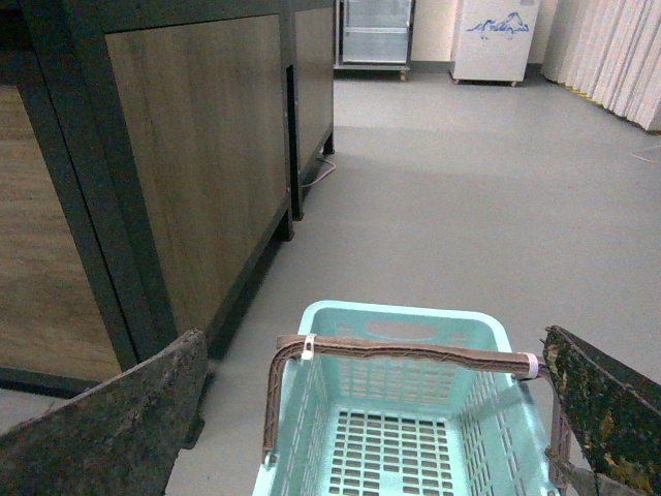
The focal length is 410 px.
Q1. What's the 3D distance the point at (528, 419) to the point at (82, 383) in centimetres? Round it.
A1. roughly 60 cm

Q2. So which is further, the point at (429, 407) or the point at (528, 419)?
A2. the point at (429, 407)

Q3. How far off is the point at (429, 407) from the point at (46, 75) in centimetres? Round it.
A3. roughly 65 cm

